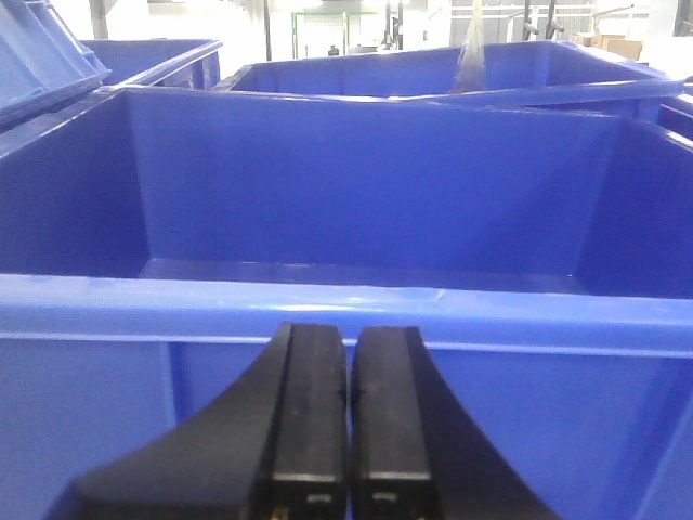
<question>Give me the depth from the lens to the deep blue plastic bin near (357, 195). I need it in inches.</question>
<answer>~20.1 in</answer>
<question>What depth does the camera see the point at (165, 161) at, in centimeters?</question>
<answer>~49.9 cm</answer>
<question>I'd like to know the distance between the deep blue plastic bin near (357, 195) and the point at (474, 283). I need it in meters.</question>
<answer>~0.144 m</answer>
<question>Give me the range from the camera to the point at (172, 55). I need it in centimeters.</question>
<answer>~107.0 cm</answer>
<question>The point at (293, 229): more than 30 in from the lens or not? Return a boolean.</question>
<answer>false</answer>
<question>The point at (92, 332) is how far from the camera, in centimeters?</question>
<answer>~18.1 cm</answer>
